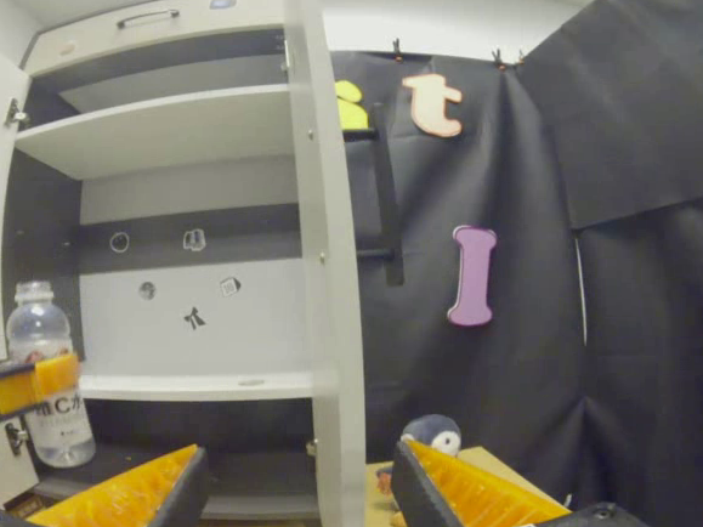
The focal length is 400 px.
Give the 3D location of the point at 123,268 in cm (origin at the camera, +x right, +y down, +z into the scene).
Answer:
(-47.5, 0.5, 71.6)

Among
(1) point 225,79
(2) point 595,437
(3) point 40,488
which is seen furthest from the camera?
(2) point 595,437

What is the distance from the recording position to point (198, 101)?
0.477 m

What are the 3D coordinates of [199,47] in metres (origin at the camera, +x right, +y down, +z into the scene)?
(-0.232, -0.421, 0.525)

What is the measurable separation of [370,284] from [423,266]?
0.151 meters

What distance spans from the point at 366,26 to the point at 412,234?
0.909m

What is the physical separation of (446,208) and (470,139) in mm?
271

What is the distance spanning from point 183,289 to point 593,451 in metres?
1.236

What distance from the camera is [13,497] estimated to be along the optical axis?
0.350 meters

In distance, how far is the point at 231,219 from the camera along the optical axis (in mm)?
756

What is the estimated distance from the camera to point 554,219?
104.1cm

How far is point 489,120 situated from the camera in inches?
42.66

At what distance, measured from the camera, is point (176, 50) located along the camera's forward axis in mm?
516

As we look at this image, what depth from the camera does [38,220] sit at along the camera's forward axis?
534 mm

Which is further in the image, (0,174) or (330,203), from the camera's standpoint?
(0,174)

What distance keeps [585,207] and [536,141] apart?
276mm

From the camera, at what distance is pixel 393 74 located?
3.662 feet

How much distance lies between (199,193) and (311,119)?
573 mm

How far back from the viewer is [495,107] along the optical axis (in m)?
1.091

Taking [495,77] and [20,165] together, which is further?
[495,77]

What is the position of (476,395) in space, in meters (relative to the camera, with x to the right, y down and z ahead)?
(0.369, 0.411, 1.013)

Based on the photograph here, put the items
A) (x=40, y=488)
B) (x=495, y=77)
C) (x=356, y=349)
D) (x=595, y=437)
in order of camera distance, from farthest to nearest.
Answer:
(x=495, y=77) > (x=595, y=437) > (x=40, y=488) > (x=356, y=349)

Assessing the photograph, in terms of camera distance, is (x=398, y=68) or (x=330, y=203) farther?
(x=398, y=68)
